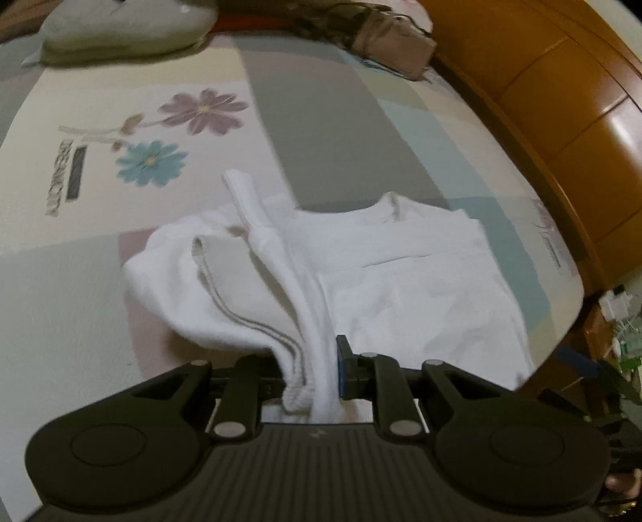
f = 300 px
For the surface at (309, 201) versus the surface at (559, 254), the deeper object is the surface at (559, 254).
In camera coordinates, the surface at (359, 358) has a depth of 10.8 centimetres.
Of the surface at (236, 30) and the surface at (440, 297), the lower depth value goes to the surface at (440, 297).
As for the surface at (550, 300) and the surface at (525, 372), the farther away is the surface at (550, 300).
